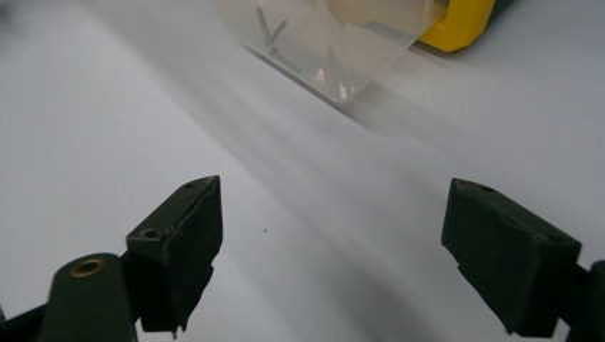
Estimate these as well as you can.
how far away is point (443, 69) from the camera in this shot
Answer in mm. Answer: Estimated at 188 mm.
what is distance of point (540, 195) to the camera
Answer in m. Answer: Estimated at 0.142 m.
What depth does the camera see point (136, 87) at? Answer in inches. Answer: Estimated at 9.2 in.
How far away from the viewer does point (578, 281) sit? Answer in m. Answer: Roughly 0.064 m.
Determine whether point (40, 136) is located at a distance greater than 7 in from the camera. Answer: yes
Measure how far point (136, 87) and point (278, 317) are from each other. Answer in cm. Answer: Approximately 19.9 cm.
